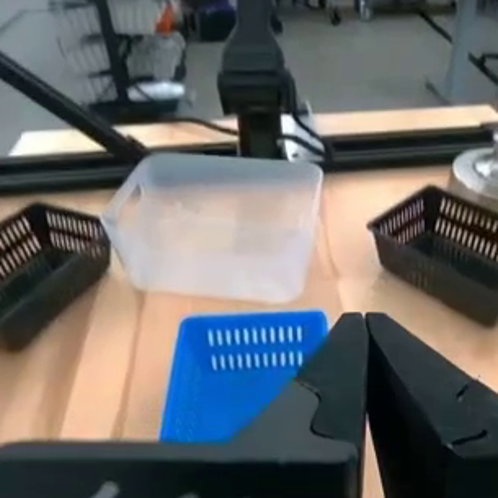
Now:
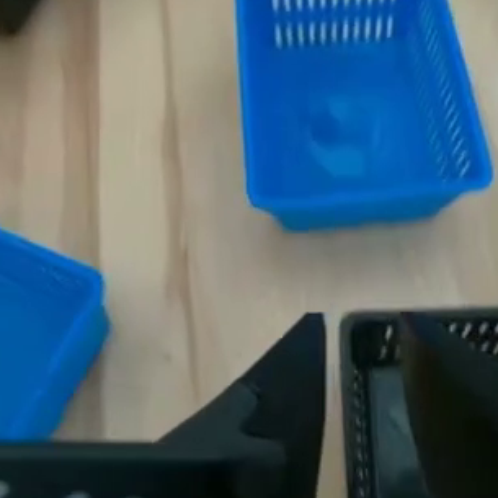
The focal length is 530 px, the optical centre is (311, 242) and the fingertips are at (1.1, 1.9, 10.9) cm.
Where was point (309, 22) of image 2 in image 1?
[237, 354]
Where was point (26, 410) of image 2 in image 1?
out of view
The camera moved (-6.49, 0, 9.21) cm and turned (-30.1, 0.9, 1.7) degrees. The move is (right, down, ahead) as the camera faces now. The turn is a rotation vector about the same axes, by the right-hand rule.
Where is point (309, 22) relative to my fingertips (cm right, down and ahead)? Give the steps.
Match in image 1: (237, 354)
Lens distortion: small
Corrected for the turn = (237, 354) rotated by (30.1, -0.9, -1.7) degrees = (225, 70)
Shift in x = 225 - 309 = -84 px
Pixels from centre = 225 - 311 = -86 px
Depth = (focal length * move right - pixels from centre * move ahead) / shift = (530 * (-6.49) - (-86) * 9.21) / (-84) = (-3439.7 - (-792.06)) / (-84) = -2647.64 / (-84) = 31.5 cm
Right of the camera = (x - centre x) * depth / focal length = (309 - 311) * 31.5 / 530 = -0.1 cm
Down from the camera = (y - centre y) * depth / focal length = (22 - 242) * 31.5 / 530 = -13.1 cm
From the fingertips = (right, down, depth) - fingertips = (-0.1, -13.1, 31.5) - (1.1, 1.9, 10.9) = (-1.2, -15.0, 20.6) cm
Between the fingers? no
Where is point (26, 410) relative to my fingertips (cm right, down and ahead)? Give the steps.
Match in image 1: out of view, so can't triangulate
Depth by eye: about 20.4 cm
Right of the camera = (x - centre x) * depth / focal length = (26 - 311) * 20.4 / 530 = -11.0 cm
Down from the camera = (y - centre y) * depth / focal length = (410 - 242) * 20.4 / 530 = 6.5 cm
From the fingertips = (right, down, depth) - fingertips = (-11.0, 6.5, 20.4) - (1.1, 1.9, 10.9) = (-12.1, 4.6, 9.5) cm
Between the fingers? no
